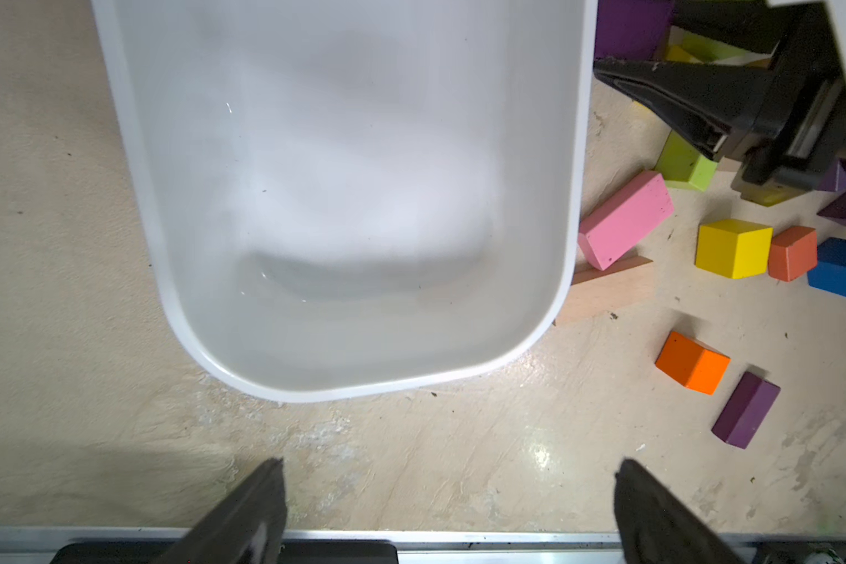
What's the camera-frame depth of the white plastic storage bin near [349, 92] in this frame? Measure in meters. That's 0.182m.
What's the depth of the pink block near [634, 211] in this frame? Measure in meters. That's 0.228m.
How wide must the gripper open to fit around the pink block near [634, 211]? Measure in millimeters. Something like 32mm.
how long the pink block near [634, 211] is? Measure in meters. 0.062m or so.
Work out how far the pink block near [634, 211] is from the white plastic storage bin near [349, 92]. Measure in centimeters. Roughly 17.5cm.
